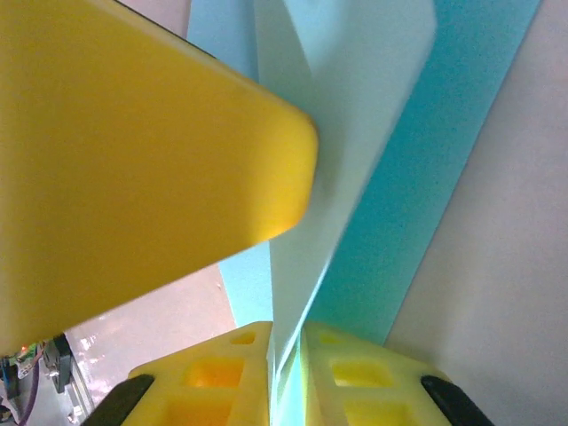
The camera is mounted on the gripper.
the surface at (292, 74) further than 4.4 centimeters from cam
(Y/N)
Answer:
Y
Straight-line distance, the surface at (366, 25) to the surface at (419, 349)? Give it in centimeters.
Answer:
Approx. 7.0 centimeters
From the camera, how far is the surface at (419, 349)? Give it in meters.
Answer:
Approx. 0.076 meters
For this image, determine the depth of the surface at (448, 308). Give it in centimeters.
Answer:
Approx. 7.0 centimeters
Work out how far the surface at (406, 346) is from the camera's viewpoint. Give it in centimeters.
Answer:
Approx. 7.8 centimeters
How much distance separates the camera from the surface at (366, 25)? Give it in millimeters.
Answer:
Approx. 73 millimeters
